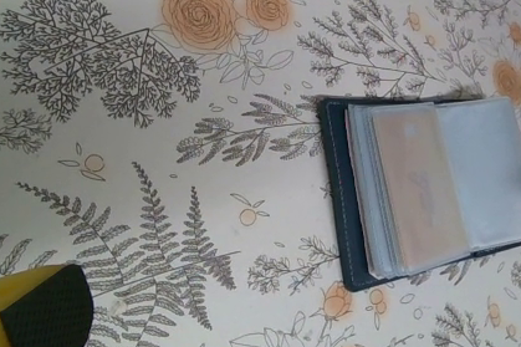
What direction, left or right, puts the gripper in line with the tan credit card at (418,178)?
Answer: right
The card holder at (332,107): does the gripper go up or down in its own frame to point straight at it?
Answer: down
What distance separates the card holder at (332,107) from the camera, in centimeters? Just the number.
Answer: 27.2
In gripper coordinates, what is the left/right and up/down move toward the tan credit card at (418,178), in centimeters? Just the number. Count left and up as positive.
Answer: [-5.9, -9.0]
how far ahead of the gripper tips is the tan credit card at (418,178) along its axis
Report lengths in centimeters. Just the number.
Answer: 17.0
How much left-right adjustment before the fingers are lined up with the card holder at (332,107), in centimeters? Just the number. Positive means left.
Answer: -0.8
